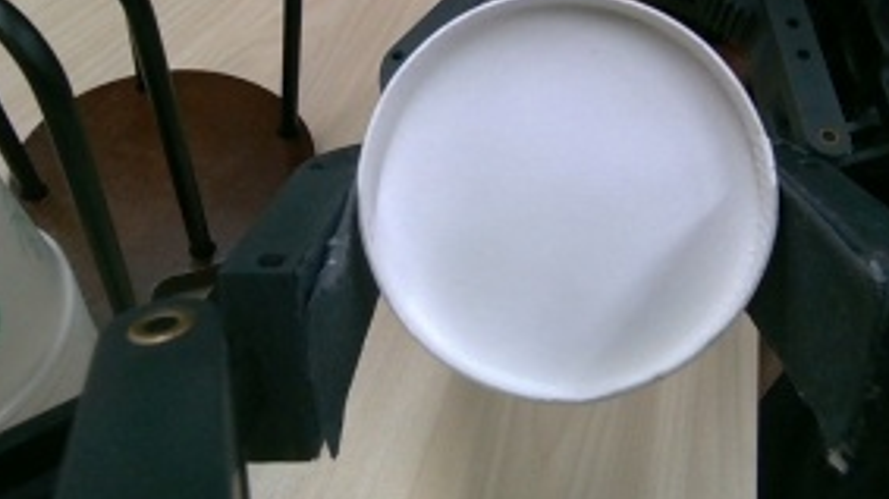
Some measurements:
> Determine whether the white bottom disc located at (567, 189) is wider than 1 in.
yes
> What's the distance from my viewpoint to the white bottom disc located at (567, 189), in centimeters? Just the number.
8.7
